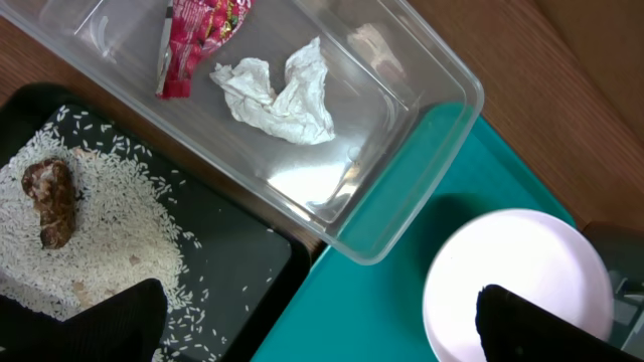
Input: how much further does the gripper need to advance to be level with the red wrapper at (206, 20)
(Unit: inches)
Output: The gripper's remaining advance to be level with the red wrapper at (206, 20) is 9.4in.
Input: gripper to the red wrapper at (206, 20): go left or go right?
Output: Aligning the TCP with the red wrapper at (206, 20) requires a shift to the left.
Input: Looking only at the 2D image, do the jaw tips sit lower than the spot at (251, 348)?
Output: No.
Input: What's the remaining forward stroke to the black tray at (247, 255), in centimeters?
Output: The along-axis distance from the fingertips to the black tray at (247, 255) works out to 19.1cm.
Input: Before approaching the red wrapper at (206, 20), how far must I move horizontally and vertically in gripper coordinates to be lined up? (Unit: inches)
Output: To line the gripper up with the red wrapper at (206, 20) in its own frame, it should move 3.9in to the left and 2.9in up.
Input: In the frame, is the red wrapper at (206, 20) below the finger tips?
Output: No.
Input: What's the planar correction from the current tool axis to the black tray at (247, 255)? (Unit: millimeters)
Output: In gripper coordinates, pointing the fingers straight at the black tray at (247, 255) calls for a shift of 77mm to the left and 139mm down.
